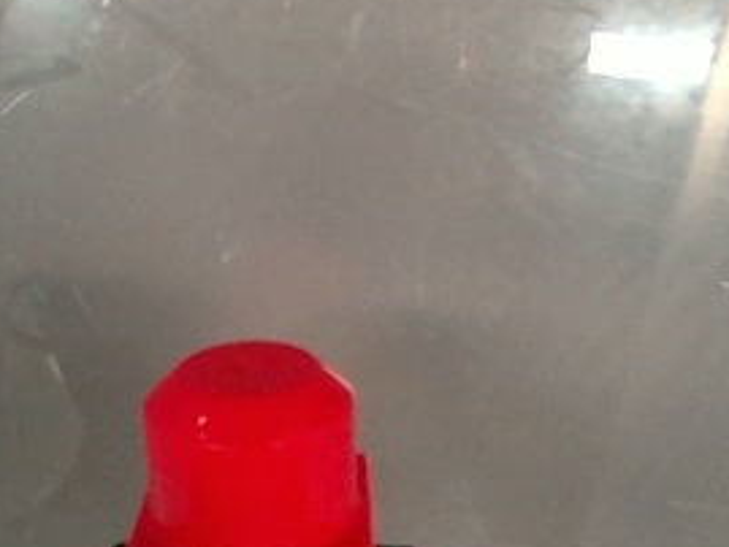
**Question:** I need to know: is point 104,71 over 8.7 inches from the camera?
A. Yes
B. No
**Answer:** B

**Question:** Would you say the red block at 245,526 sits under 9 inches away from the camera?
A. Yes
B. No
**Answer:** A

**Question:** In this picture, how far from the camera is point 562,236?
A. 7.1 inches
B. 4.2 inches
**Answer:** A

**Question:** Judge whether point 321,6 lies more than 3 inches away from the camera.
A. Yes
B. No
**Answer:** A

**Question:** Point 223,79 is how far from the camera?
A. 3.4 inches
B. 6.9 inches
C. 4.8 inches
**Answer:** B

